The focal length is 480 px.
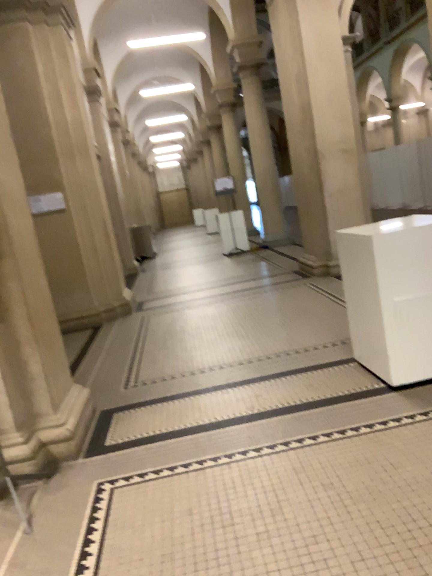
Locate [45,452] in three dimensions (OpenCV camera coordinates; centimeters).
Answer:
(-100, 96, 281)

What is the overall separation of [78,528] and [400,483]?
1.47 metres

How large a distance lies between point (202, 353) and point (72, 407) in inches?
60.8

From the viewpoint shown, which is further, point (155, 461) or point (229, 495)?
point (155, 461)

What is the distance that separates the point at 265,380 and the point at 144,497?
1.42 meters

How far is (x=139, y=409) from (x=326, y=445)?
1.46 metres

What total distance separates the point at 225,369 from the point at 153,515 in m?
1.80

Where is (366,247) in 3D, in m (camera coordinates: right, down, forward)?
(0.94, -0.24, 3.03)

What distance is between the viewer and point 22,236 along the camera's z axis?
2.97m

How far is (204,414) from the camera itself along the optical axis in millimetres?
3203

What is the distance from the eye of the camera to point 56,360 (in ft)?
10.3

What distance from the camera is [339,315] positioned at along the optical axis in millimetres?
4844

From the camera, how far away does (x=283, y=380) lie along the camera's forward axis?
351cm

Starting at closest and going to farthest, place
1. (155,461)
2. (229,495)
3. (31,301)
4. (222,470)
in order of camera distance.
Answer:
(229,495) < (222,470) < (155,461) < (31,301)

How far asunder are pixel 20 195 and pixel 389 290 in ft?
7.64

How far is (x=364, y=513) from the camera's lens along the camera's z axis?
2004mm

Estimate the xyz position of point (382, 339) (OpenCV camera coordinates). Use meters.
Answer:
(1.02, 0.33, 2.99)

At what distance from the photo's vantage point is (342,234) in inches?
124

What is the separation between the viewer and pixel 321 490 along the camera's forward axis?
7.19 feet

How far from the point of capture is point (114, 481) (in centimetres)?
257

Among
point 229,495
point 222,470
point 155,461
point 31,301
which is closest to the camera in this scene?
point 229,495
